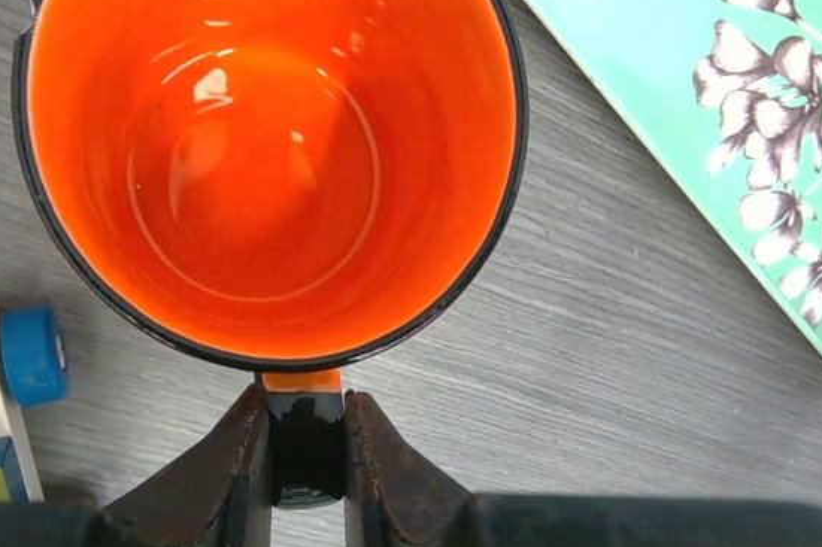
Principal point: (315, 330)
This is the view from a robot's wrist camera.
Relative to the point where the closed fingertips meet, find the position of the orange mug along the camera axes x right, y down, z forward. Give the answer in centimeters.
(-0.9, -7.1, 1.1)

